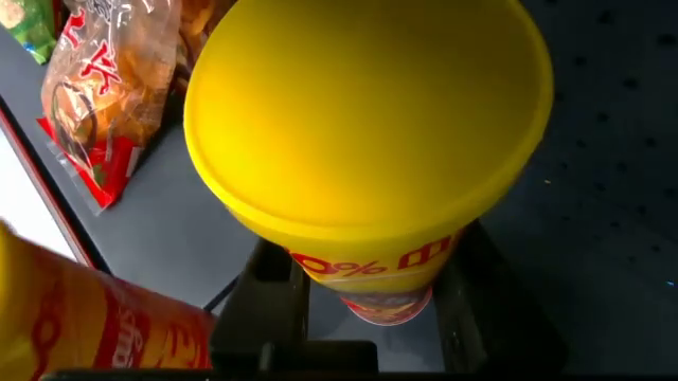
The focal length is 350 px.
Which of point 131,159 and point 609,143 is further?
point 131,159

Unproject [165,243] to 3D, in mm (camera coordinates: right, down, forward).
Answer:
(-152, 45, 309)

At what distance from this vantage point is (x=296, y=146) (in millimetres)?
55

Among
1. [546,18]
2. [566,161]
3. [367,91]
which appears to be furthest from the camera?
[566,161]

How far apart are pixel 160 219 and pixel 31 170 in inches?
7.08

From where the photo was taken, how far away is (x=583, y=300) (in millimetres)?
246

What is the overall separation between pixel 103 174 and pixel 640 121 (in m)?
0.407

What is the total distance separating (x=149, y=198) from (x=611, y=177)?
37.2cm

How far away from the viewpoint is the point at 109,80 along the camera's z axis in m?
0.297

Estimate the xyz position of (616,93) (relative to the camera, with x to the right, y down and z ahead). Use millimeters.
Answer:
(146, -52, 180)

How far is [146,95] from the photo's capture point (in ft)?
1.042

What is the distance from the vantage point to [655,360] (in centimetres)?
22.4

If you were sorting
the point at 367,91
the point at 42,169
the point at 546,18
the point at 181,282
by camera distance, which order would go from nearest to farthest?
the point at 367,91 < the point at 546,18 < the point at 181,282 < the point at 42,169

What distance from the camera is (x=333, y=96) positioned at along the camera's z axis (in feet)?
0.187

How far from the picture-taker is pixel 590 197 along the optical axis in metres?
0.234

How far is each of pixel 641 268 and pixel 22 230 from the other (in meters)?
0.530

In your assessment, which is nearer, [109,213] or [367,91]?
[367,91]

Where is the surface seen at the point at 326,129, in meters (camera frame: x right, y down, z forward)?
(-0.002, -0.010, 0.055)

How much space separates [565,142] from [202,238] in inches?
11.34

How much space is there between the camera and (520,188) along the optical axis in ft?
0.903

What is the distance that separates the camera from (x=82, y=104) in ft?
0.996

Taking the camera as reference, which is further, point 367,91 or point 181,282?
point 181,282

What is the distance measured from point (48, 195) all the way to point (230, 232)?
20.8 centimetres
